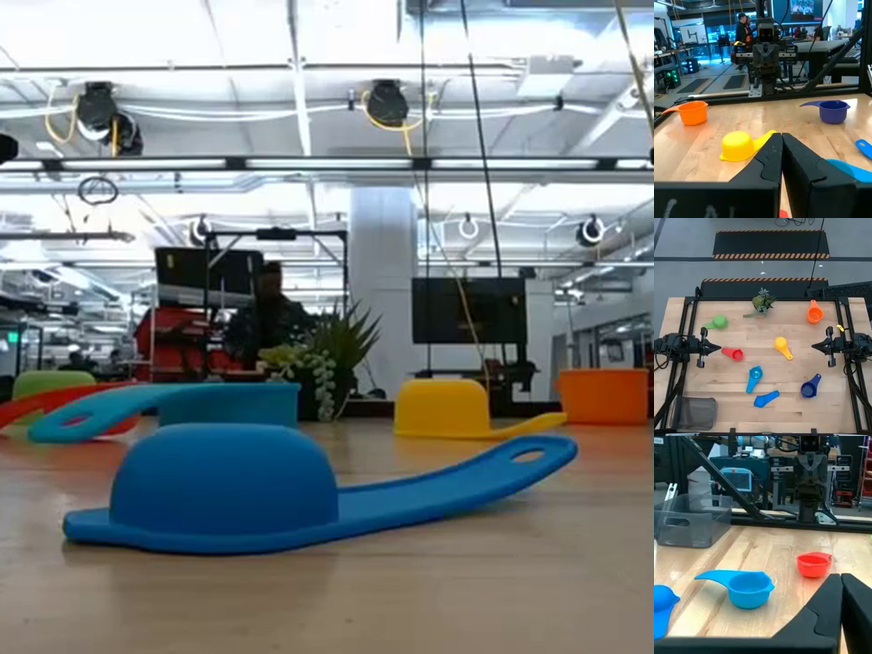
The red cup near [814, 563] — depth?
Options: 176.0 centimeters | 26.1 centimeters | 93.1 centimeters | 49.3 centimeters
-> 49.3 centimeters
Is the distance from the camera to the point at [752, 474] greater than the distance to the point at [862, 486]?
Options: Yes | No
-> No
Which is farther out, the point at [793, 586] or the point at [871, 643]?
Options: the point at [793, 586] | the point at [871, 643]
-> the point at [793, 586]
